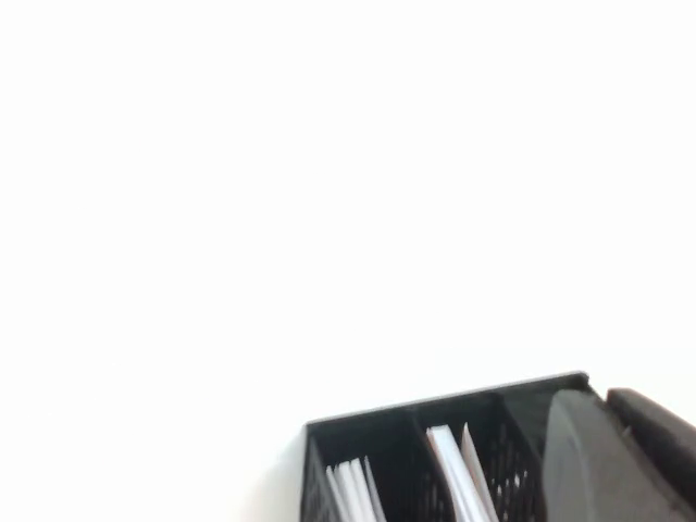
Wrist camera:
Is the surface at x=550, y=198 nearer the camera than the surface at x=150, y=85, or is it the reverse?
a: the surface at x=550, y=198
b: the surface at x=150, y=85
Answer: b
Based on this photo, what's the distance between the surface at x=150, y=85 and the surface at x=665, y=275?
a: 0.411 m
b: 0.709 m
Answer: a
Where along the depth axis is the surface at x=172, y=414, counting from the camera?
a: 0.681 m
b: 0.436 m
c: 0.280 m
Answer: b
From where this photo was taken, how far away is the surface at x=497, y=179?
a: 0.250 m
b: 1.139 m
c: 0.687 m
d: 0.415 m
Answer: d
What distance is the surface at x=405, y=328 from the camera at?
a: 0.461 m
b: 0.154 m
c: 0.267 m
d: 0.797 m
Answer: a
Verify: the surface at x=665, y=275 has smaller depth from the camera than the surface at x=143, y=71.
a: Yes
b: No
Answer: b
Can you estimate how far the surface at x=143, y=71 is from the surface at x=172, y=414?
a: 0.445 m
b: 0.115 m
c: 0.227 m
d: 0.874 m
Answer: c
